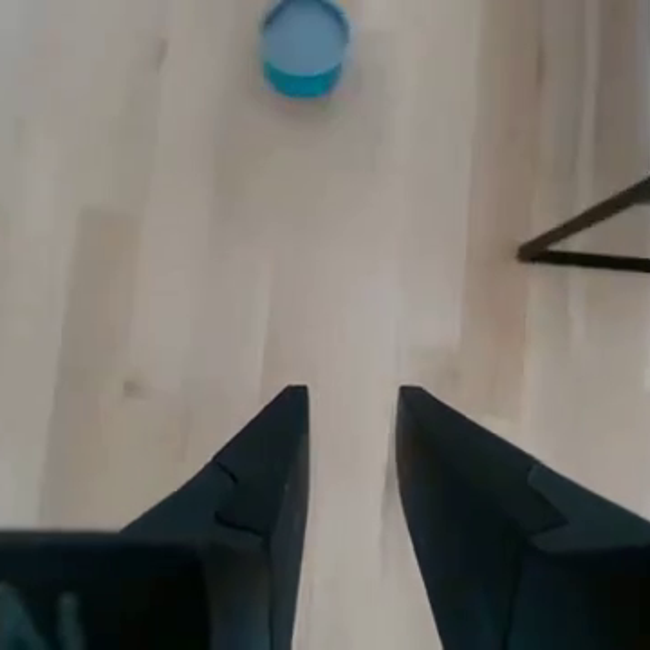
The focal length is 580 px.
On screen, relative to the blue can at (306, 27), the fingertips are lower.
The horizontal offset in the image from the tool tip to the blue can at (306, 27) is 0.1 cm to the left.
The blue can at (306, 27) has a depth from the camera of 40.4 cm.
